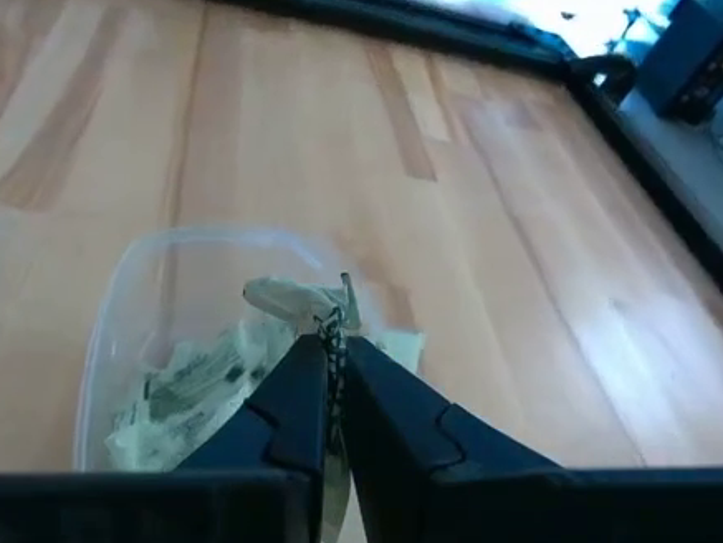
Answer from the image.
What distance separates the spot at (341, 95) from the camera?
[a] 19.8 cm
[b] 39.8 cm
b
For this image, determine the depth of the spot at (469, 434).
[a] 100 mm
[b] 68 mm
b
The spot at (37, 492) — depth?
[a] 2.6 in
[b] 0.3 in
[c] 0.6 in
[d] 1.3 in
d
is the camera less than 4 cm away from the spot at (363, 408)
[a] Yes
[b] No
b
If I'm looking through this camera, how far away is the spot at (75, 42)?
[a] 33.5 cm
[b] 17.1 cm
a
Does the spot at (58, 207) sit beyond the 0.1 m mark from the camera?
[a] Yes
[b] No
a
